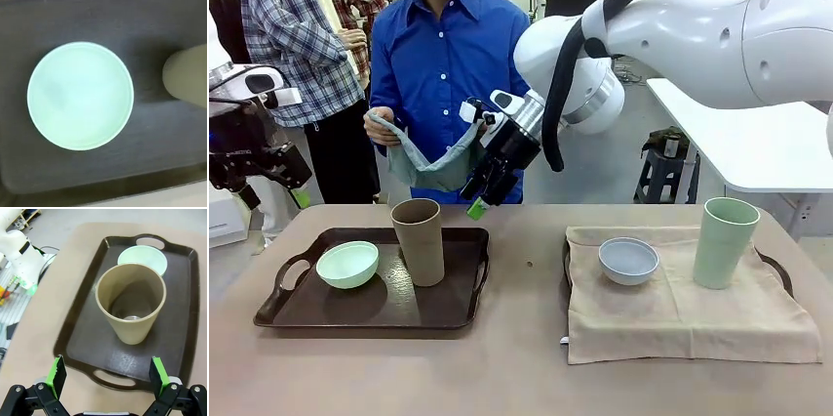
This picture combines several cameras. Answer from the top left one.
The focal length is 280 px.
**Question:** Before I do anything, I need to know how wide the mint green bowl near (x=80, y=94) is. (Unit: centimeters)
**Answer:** ~11.5 cm.

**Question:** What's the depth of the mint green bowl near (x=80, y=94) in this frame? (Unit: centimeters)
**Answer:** ~34.3 cm.

